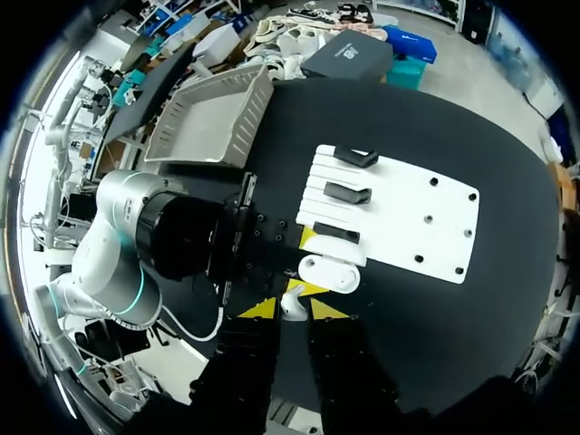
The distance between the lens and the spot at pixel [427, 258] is 233 millimeters.
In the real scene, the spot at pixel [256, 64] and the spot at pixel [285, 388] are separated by 681 millimeters, point to point.
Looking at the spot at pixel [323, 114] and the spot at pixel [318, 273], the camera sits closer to the spot at pixel [318, 273].
